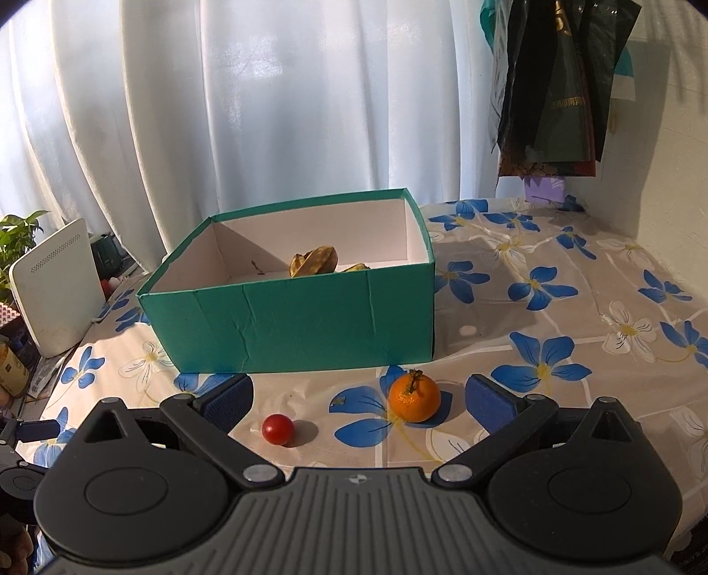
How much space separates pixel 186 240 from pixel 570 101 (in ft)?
1.74

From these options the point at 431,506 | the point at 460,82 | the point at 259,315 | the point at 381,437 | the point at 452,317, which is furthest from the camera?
the point at 460,82

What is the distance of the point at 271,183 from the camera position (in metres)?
0.60

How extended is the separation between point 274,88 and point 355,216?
1.014 feet

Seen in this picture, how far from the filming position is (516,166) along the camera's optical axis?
456 mm

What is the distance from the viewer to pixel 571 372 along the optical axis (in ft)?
0.89

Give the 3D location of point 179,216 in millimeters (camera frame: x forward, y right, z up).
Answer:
(582, -357, 164)

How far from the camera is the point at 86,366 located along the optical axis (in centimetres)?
35.5

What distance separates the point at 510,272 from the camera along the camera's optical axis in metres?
0.42

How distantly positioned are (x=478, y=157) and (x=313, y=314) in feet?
1.76

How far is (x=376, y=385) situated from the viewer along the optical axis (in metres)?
0.30

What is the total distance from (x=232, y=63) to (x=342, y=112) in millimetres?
229

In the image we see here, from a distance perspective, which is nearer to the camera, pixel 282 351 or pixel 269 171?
pixel 282 351

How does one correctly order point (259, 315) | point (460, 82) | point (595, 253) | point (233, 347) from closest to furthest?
1. point (259, 315)
2. point (233, 347)
3. point (595, 253)
4. point (460, 82)

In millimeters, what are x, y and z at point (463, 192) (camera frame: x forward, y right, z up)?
(662, 229, 228)

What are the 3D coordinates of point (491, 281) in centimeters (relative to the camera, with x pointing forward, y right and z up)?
(40.9, 17.6, 2.2)

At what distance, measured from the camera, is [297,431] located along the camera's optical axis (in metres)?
0.27

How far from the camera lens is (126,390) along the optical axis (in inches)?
12.45

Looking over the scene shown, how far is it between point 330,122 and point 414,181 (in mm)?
208

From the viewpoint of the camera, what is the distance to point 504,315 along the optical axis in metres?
0.35

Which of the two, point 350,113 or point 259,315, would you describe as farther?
point 350,113

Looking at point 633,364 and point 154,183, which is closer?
point 633,364
